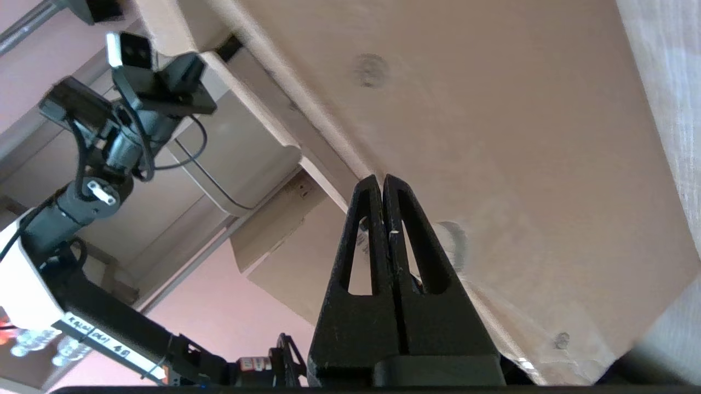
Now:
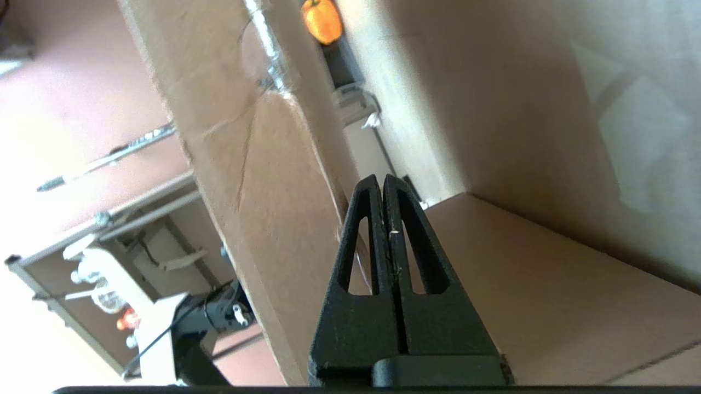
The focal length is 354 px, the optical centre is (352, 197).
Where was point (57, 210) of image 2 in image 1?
out of view
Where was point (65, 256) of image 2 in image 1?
out of view
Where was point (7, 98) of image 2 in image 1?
out of view
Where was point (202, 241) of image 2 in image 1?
hidden
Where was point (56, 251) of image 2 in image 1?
out of view
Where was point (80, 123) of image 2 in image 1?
out of view
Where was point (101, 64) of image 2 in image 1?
out of view
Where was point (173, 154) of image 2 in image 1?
out of view
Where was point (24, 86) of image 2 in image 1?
out of view
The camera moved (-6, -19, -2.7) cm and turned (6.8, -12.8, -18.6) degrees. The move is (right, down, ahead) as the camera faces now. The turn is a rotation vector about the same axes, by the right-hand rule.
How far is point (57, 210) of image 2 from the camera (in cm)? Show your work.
Match in image 1: out of view, so can't triangulate
Depth ≈ 106.8 cm
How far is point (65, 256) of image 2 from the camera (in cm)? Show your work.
Match in image 1: out of view, so can't triangulate
Depth ≈ 96.5 cm
